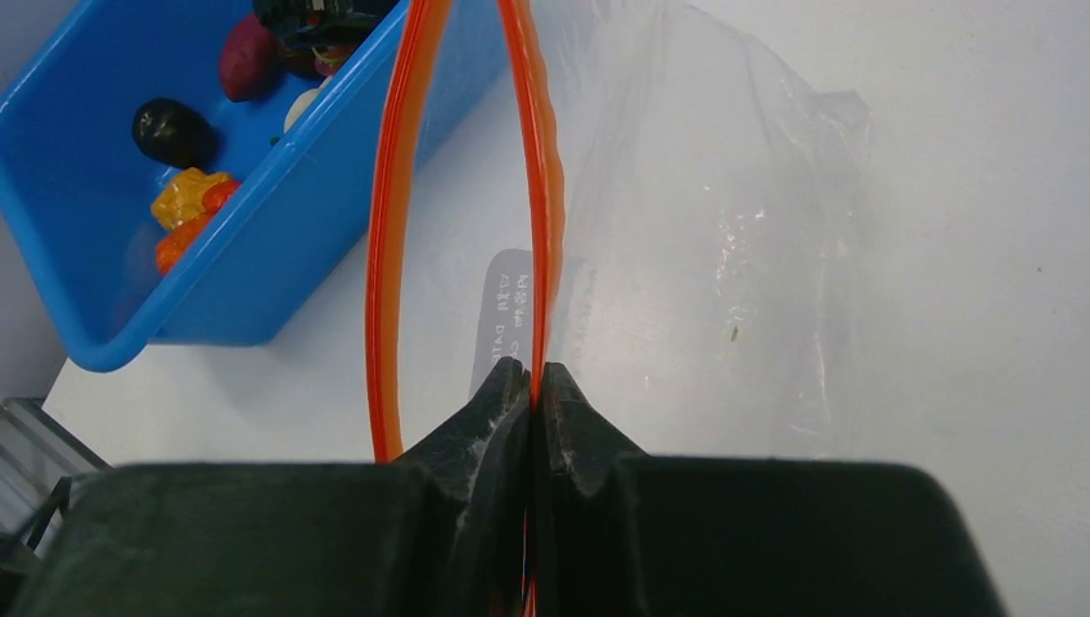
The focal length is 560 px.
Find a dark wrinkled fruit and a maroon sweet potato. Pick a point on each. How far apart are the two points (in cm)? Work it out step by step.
Dark wrinkled fruit: pixel (175, 140), depth ≈ 50.1 cm
Maroon sweet potato: pixel (251, 67), depth ≈ 49.2 cm
Difference across the image ≈ 9.7 cm
Depth difference = 50.1 - 49.2 = 0.9 cm
Straight-line distance = √(difference across the image² + depth difference²) = √(9.7² + 0.9²) = 9.7 cm
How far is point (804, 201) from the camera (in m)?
0.334
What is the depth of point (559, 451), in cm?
8.8
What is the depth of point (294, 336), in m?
0.445
